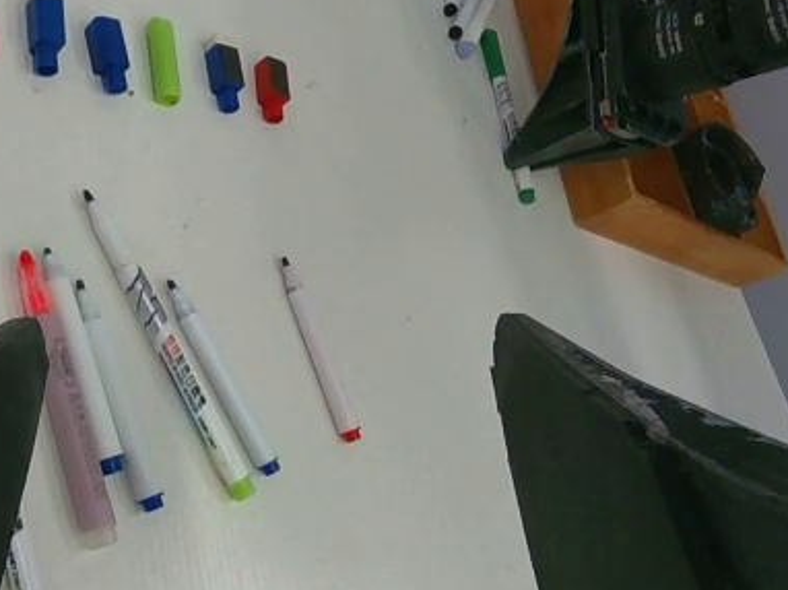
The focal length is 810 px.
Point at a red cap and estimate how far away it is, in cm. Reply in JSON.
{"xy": [273, 75], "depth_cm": 40.7}
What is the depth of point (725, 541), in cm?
7.2
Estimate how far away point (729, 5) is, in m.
0.42
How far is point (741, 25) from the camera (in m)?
0.42
